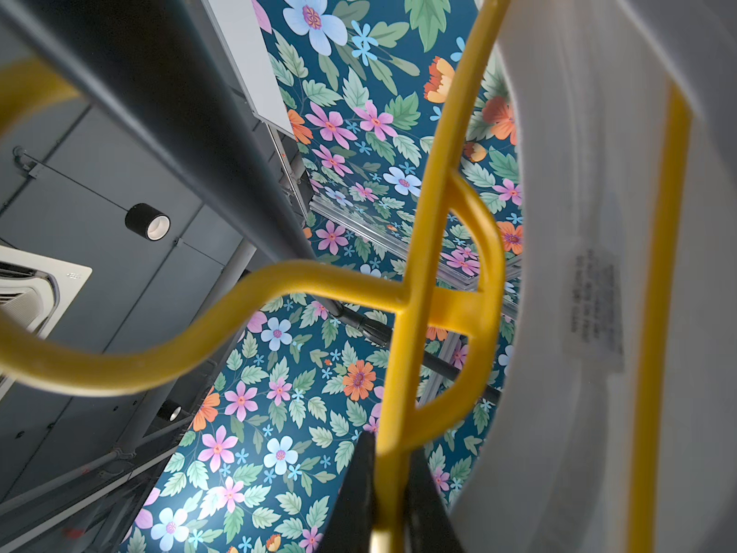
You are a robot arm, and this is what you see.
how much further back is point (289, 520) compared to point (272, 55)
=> That's about 0.343 m.
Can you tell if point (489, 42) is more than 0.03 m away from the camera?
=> yep
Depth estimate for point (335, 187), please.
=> Approximately 0.780 m.
